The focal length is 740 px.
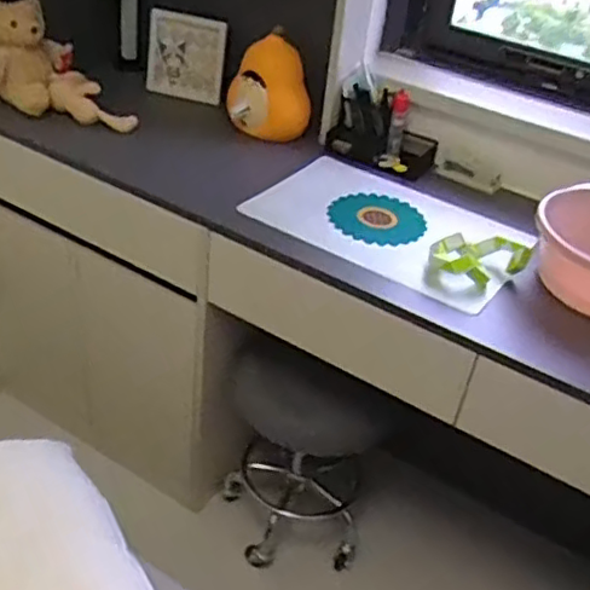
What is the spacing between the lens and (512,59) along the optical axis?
1420 mm

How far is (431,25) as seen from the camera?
151.4 cm

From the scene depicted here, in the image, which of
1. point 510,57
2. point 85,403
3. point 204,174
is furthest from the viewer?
point 85,403

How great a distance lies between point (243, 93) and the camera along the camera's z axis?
1.45 metres

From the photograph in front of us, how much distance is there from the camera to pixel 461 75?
151.3 cm

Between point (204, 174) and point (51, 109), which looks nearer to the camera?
point (204, 174)

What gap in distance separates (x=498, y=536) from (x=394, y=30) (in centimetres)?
105.9

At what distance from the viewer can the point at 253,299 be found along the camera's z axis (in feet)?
4.14

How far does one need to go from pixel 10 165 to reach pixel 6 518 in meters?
0.74

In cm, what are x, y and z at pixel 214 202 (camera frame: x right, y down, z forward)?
(-13.5, -15.5, 123.5)

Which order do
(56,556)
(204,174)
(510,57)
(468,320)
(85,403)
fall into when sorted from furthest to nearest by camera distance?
1. (85,403)
2. (510,57)
3. (204,174)
4. (468,320)
5. (56,556)

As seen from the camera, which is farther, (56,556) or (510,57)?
(510,57)

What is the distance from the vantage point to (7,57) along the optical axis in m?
1.44

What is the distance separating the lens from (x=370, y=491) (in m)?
1.52

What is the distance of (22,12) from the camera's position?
4.743 feet

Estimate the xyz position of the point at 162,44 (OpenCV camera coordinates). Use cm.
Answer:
(-28.5, -54.0, 159.7)

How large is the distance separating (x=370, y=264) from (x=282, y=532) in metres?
0.70

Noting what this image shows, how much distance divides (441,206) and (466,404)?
39.0cm

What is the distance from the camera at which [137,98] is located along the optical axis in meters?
1.67

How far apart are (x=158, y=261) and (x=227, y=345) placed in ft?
0.65

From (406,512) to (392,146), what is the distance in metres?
0.74

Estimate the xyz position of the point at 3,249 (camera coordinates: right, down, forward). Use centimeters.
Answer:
(-63.6, -9.9, 159.8)

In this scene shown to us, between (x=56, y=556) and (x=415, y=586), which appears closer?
(x=56, y=556)
